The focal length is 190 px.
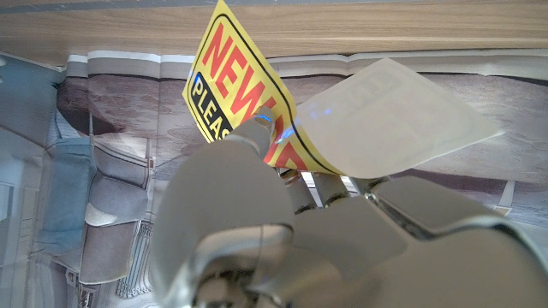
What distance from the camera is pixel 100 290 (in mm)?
528

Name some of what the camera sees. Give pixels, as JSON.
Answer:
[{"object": "sticker", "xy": [240, 90]}]

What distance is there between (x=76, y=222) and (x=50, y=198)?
0.527ft

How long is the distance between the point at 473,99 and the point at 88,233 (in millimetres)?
934

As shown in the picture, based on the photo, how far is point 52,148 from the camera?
622 mm

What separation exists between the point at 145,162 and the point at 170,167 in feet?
0.228

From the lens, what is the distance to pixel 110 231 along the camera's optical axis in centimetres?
51.9

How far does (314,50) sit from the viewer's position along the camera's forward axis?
1.317 feet

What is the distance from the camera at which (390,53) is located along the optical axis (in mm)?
380

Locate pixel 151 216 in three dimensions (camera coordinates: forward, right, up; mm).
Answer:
(505, -327, -131)

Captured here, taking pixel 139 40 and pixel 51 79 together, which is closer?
pixel 139 40

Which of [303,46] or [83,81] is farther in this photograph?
[83,81]

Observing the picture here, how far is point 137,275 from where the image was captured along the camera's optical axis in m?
0.482

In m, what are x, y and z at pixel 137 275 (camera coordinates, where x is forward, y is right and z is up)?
(0.483, -0.350, -0.261)

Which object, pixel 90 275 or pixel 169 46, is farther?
pixel 90 275

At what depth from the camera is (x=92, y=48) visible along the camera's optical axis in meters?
0.479

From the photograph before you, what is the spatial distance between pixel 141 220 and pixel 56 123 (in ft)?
1.386

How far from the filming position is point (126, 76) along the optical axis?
0.484m
